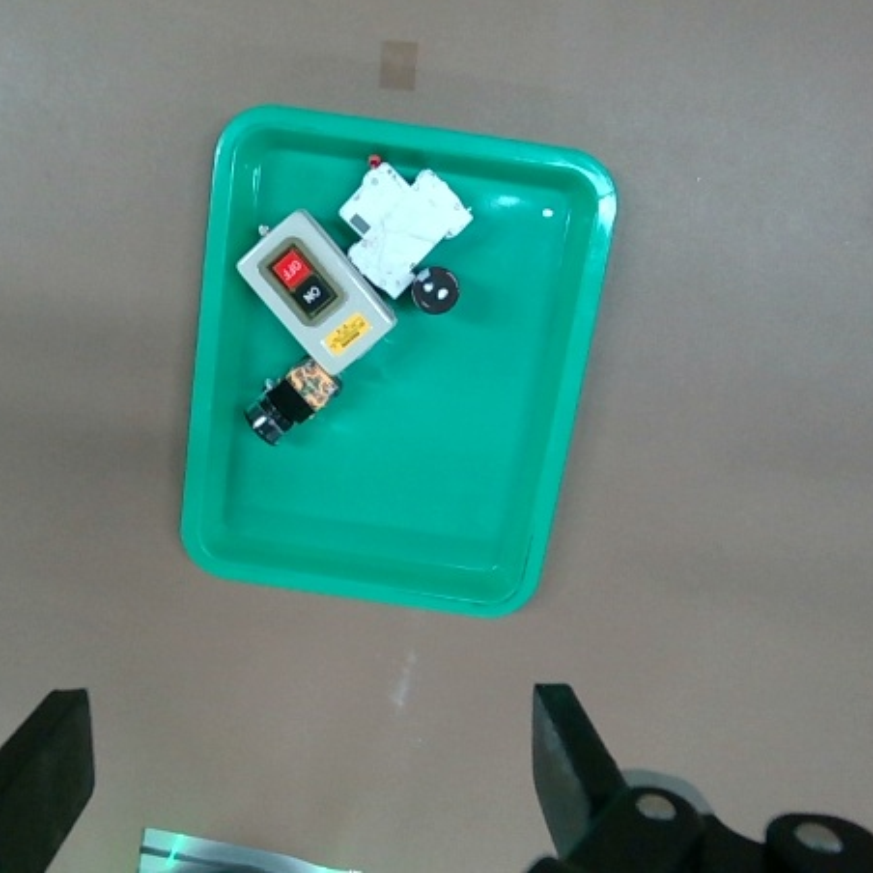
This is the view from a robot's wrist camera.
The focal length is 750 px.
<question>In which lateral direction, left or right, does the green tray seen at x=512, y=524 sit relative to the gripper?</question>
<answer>Right</answer>
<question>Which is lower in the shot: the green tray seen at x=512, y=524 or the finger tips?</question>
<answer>The finger tips</answer>
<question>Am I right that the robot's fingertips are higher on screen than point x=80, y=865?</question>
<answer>Yes</answer>
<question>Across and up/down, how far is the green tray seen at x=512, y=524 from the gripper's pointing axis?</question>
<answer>Right: 4.7 inches, down: 2.0 inches</answer>
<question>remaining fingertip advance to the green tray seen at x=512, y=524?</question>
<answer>15.3 inches</answer>
